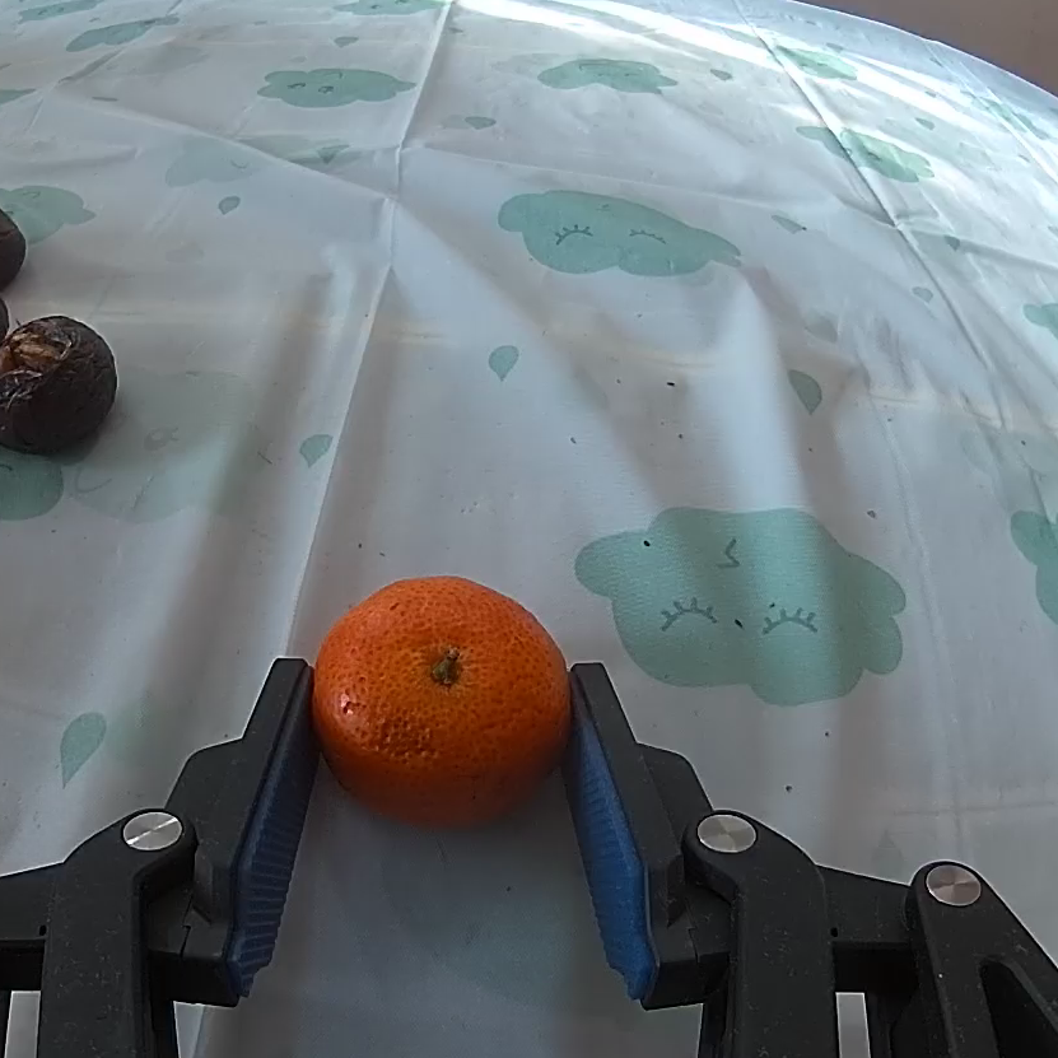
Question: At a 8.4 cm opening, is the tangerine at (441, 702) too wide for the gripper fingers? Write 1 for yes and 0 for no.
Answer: 0

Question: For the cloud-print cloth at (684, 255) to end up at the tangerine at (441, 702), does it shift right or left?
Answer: Left.

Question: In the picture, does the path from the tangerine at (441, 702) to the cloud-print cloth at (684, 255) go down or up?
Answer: Up.

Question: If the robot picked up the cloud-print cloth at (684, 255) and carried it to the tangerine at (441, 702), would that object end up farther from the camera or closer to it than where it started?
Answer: Closer.

